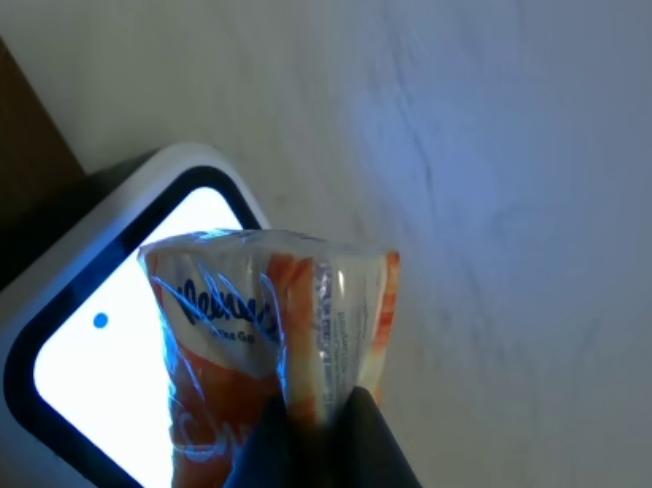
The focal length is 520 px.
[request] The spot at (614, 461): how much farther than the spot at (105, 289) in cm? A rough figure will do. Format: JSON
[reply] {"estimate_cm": 12}
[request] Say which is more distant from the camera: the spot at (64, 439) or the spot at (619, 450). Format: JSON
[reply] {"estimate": "spot at (619, 450)"}
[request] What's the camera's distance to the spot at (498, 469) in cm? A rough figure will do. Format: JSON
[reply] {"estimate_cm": 26}
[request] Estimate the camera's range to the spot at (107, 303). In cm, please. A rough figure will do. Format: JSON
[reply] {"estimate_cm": 12}
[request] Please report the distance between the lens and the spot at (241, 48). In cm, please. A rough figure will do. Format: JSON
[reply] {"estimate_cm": 18}
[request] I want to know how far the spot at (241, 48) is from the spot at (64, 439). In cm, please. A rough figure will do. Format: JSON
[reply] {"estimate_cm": 13}
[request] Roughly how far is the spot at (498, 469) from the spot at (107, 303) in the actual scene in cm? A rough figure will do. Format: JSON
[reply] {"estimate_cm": 22}
